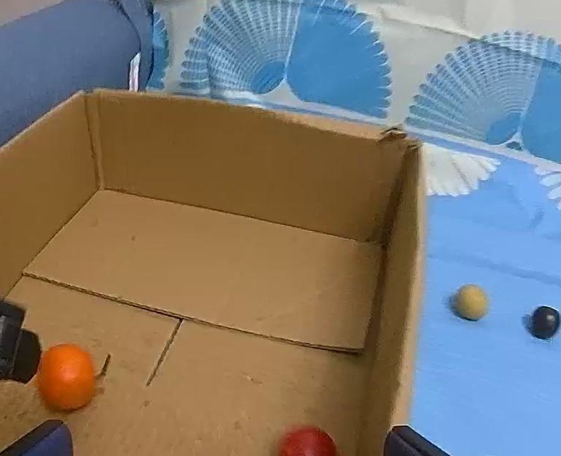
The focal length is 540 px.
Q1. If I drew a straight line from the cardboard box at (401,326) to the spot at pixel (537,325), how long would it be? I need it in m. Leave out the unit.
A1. 0.224

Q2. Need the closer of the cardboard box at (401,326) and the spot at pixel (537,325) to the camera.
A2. cardboard box at (401,326)

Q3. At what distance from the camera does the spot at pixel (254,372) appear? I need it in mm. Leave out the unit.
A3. 331

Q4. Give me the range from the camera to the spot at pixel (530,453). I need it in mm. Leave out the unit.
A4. 316

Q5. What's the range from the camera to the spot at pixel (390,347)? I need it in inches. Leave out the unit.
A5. 10.4

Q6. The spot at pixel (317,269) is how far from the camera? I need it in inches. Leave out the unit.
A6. 16.4

